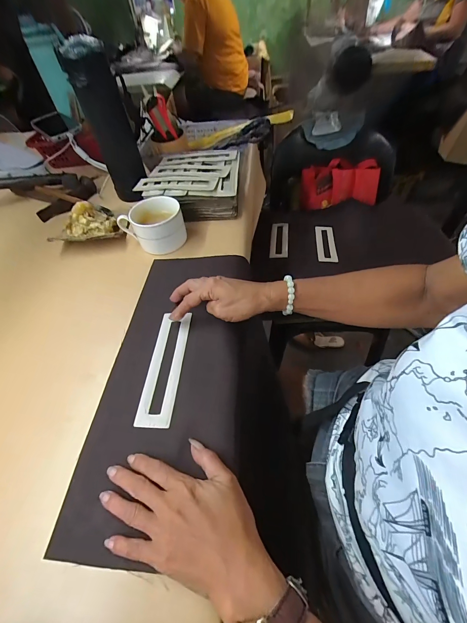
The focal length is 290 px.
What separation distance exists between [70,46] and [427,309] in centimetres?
62.1

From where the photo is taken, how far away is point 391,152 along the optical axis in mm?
923

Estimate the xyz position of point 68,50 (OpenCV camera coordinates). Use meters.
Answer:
(-0.252, -0.398, 0.437)

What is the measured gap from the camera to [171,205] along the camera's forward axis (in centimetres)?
50.1

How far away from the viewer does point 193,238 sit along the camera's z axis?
0.532m

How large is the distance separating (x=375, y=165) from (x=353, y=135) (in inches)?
4.33

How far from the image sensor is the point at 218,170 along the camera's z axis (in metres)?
0.535

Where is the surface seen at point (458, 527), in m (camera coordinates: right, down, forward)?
(0.119, 0.114, 0.152)

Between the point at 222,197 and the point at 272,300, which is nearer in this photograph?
the point at 272,300

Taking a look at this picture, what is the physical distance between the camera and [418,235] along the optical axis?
0.861 metres

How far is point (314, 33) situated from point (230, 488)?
104.90 inches

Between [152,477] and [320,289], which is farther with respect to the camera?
[320,289]

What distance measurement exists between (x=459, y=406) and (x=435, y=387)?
0.70 inches

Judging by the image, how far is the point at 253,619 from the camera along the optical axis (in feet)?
0.630

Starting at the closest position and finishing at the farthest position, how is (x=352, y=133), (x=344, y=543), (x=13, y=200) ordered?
(x=344, y=543)
(x=13, y=200)
(x=352, y=133)

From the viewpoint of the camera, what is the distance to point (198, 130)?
0.717 meters

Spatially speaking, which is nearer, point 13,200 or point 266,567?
point 266,567

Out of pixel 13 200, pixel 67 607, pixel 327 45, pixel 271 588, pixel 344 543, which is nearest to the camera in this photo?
pixel 271 588

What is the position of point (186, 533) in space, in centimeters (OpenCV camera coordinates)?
(-3.8, 17.8, 23.0)

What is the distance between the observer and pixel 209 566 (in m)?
0.215

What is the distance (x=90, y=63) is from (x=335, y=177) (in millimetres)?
676

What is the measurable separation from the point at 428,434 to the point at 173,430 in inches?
9.22

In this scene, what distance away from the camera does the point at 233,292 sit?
1.136 ft
